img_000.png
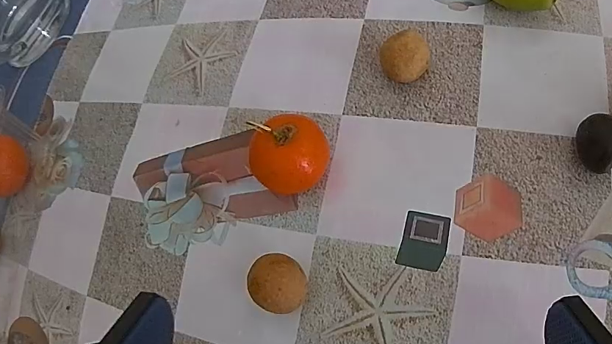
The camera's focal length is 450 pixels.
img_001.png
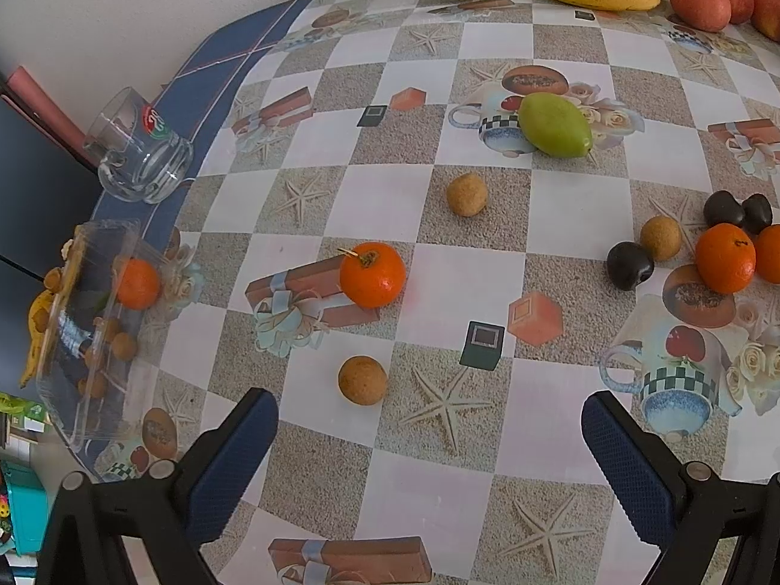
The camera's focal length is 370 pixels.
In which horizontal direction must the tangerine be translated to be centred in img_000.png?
right
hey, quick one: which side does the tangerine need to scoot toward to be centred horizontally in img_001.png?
right
